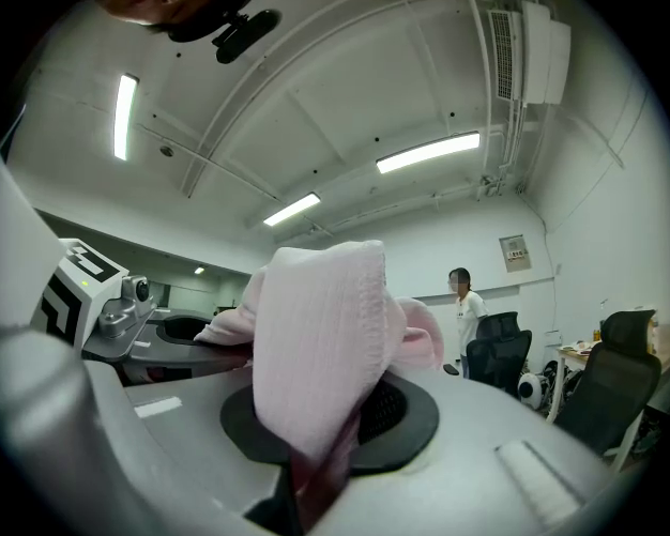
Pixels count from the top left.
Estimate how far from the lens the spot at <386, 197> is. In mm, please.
approximately 2623 mm

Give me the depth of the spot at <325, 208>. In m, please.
approximately 3.086 m

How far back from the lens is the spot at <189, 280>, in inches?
approximately 160.9 in

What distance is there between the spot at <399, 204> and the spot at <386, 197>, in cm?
approximately 27.2 cm

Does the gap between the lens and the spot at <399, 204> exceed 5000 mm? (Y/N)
N

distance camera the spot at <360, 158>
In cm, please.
approximately 201.0 cm

